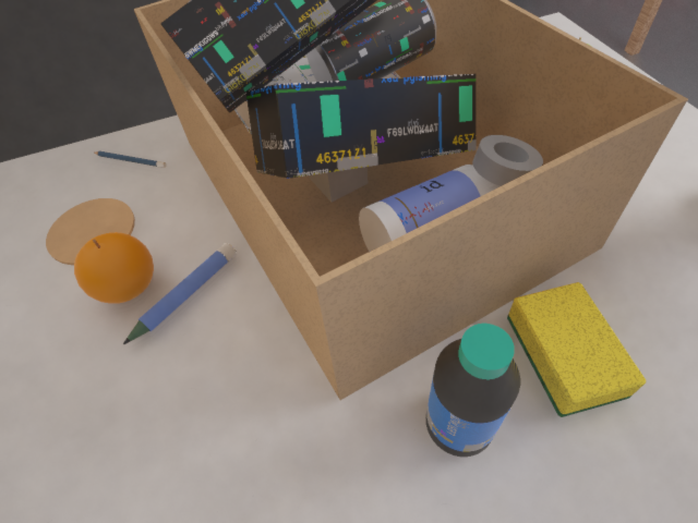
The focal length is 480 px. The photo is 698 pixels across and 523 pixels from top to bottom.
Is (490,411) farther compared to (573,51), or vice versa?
(573,51)

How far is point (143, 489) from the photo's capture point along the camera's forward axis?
36.4cm

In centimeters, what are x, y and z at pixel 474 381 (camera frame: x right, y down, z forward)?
(7.5, 7.1, 28.2)

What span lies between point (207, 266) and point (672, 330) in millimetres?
430

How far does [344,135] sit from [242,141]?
25.4 cm

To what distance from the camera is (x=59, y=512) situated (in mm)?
358

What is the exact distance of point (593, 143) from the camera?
31.7 centimetres

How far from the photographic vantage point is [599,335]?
1.252 ft

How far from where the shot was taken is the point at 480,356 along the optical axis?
271mm

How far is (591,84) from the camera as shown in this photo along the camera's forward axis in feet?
1.30

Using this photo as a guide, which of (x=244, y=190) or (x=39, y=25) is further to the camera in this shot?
(x=39, y=25)

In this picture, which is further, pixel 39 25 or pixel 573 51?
pixel 39 25

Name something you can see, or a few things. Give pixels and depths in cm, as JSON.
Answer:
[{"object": "marker", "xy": [182, 292], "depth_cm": 45.6}, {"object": "can", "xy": [376, 41], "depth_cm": 45.8}, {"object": "box", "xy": [360, 122], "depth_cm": 40.0}, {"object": "coaster", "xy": [87, 227], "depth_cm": 53.1}]

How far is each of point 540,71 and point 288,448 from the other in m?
0.40

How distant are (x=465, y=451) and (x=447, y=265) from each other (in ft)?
0.47

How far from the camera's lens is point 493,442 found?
368 mm

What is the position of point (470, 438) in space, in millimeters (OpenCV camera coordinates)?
(83, 122, 327)

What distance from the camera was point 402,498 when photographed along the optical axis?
34.9 cm
